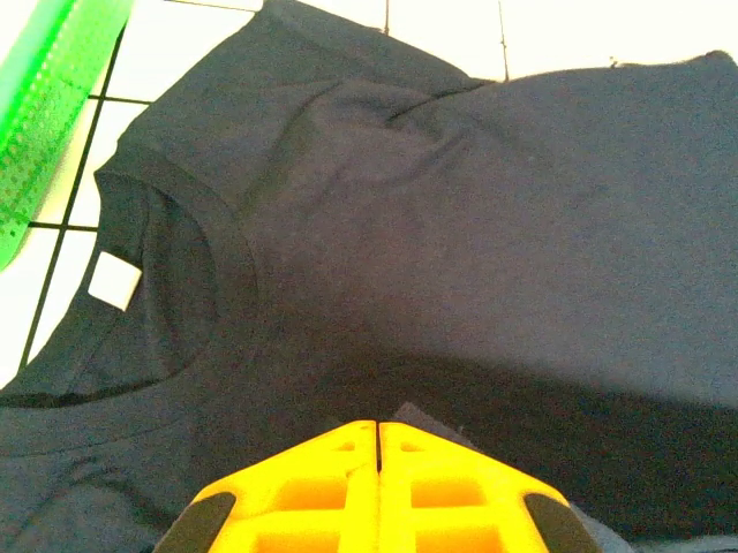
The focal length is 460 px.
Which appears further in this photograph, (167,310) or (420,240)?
(420,240)

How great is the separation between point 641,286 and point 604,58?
0.209 m

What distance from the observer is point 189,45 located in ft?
1.106

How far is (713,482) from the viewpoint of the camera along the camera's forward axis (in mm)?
270

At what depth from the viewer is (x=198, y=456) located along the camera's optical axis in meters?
0.242

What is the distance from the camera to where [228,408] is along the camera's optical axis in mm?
252

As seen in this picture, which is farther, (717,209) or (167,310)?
(717,209)

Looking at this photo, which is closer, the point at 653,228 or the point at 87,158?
the point at 87,158

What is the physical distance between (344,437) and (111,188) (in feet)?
0.890

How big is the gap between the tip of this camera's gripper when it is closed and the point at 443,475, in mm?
25

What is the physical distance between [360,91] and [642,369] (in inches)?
10.83

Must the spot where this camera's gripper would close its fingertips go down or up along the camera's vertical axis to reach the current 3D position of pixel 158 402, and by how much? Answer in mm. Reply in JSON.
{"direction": "down", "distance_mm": 33}

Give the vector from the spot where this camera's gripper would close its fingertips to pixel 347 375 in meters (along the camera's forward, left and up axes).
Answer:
(0.174, 0.013, -0.022)

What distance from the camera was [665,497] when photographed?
262mm

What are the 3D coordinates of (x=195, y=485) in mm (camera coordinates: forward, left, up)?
(237, 90, -108)

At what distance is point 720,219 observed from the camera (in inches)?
13.49

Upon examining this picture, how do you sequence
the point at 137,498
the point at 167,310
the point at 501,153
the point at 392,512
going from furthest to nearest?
the point at 501,153 → the point at 167,310 → the point at 137,498 → the point at 392,512

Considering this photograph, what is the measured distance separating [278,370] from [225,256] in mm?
79

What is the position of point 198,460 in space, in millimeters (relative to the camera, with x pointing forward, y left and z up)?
(241, 89, -96)

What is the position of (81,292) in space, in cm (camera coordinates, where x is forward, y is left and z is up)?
(26.3, 16.6, -0.7)

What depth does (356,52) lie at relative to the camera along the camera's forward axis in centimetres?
35.5

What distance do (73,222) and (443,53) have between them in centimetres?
29.7

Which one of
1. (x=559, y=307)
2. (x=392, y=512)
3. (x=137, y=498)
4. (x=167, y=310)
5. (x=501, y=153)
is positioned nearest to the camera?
(x=392, y=512)

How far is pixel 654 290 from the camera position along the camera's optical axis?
0.314 m

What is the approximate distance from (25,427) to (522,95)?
15.61 inches

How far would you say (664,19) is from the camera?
0.414 meters

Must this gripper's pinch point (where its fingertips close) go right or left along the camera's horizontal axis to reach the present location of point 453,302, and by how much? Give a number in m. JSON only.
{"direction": "right", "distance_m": 0.054}
